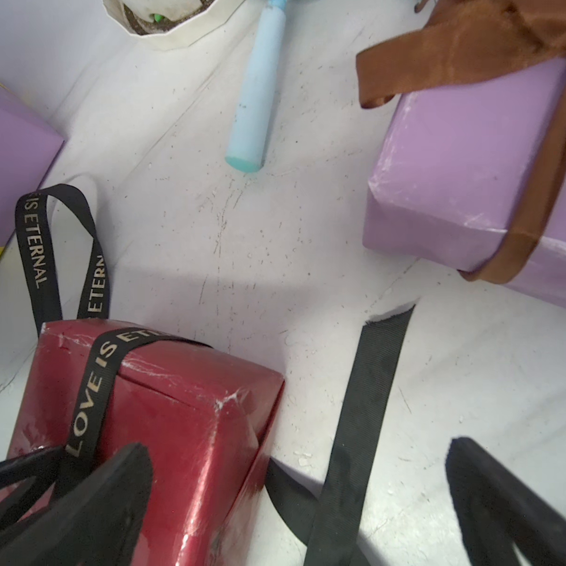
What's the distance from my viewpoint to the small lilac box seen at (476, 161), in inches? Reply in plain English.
Roughly 4.6 in.

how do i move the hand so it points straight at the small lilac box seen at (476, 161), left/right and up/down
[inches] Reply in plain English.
Move 2.6 in to the right and 2.8 in up to align with the small lilac box seen at (476, 161).

